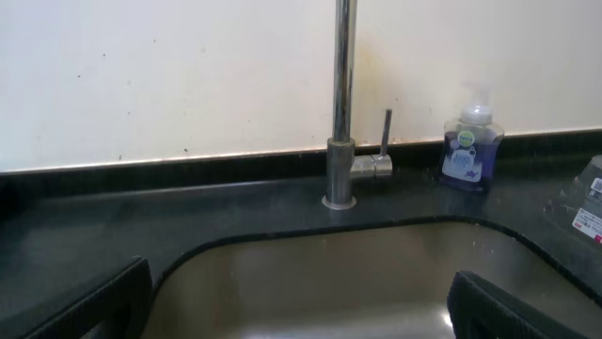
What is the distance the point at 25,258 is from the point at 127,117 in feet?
0.689

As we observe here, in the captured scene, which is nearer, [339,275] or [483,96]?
[339,275]

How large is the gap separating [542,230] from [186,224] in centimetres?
39.0

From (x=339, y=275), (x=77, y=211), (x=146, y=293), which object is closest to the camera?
(x=146, y=293)

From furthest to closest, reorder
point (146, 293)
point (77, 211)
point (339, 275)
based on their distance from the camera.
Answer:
point (77, 211) → point (339, 275) → point (146, 293)

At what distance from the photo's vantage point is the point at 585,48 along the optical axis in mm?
445

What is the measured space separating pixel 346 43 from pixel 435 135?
23.3cm

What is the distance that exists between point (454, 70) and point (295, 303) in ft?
1.258

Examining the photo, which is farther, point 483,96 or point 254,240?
point 483,96

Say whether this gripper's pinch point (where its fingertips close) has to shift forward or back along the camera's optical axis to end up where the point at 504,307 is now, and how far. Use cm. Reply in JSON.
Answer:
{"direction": "back", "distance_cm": 2.5}

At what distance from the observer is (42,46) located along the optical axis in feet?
1.292

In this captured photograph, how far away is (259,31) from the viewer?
1.321 ft

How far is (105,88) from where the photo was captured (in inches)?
16.70

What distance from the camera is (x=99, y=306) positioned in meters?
0.073

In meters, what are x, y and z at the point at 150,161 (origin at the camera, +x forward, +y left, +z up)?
(0.450, 0.222, 0.016)

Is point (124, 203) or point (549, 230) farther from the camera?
point (124, 203)

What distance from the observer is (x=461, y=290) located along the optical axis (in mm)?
90

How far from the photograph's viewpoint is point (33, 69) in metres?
0.403

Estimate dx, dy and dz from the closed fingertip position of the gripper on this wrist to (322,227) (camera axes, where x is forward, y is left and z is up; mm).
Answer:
(241, -23, -31)

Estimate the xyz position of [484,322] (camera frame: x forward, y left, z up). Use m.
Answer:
(0.079, -0.048, -0.039)

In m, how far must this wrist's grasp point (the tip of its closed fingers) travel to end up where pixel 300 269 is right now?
0.217

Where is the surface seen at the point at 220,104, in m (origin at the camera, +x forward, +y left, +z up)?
(0.443, 0.117, 0.098)

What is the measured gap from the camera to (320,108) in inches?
17.80

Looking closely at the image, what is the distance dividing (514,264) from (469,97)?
26.1cm

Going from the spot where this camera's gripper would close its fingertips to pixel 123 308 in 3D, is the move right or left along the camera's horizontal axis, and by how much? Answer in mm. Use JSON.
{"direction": "left", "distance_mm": 49}

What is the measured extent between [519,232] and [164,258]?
37.0 centimetres

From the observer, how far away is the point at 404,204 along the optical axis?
0.370 meters
